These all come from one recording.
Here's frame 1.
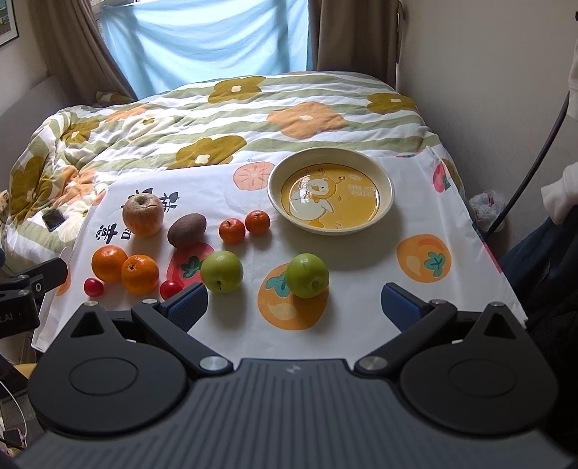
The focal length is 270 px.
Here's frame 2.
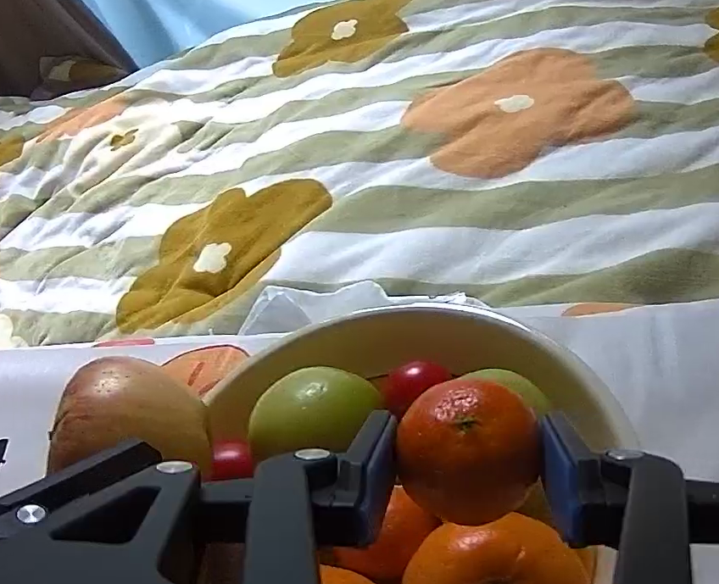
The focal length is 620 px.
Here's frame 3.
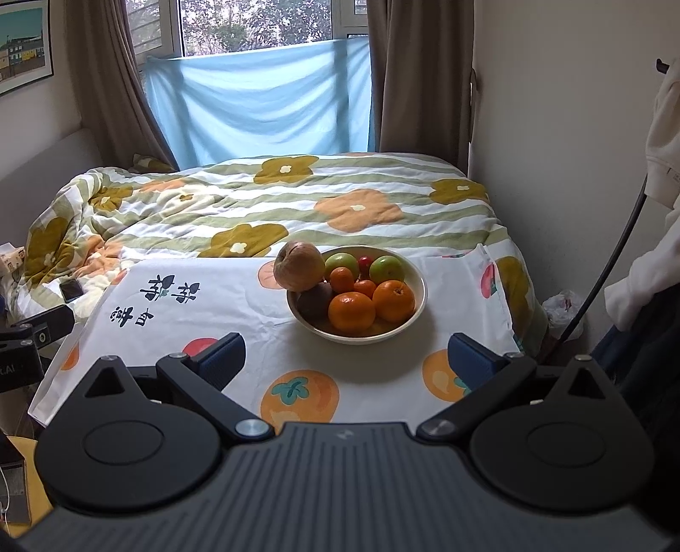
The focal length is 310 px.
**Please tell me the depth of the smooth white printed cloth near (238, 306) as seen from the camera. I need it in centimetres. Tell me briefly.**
The camera is 48 centimeters from the smooth white printed cloth near (238, 306).

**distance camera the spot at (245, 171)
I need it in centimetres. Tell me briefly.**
Approximately 139 centimeters.

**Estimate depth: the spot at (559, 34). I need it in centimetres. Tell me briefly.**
That's 61 centimeters.

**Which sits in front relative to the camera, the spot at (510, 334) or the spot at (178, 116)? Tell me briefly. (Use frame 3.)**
The closer one is the spot at (510, 334).

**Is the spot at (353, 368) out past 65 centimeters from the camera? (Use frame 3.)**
No

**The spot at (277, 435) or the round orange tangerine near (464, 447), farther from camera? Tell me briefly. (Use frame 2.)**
The spot at (277, 435) is further away.

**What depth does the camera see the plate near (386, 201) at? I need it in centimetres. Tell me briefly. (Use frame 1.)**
Approximately 40 centimeters.

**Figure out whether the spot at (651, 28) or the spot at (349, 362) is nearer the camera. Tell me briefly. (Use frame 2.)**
It looks like the spot at (349, 362) is nearer.

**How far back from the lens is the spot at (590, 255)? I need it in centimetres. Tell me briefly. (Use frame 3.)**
Around 70 centimeters.

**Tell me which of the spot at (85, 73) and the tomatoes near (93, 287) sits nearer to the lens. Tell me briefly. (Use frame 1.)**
The tomatoes near (93, 287) is in front.

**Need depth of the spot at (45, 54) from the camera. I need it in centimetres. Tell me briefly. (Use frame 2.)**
164 centimeters or so.

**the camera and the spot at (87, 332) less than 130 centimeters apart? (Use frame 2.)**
Yes

